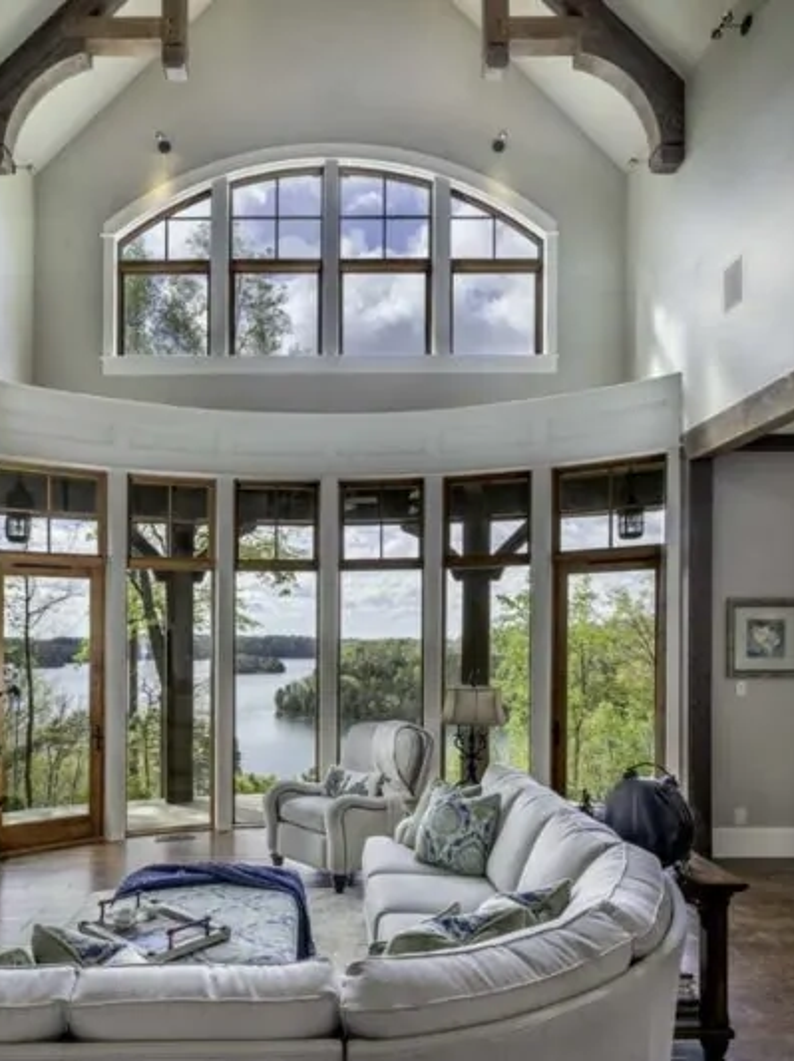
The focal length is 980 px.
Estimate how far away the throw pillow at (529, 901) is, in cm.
289.8
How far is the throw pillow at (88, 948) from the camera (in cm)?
264.5
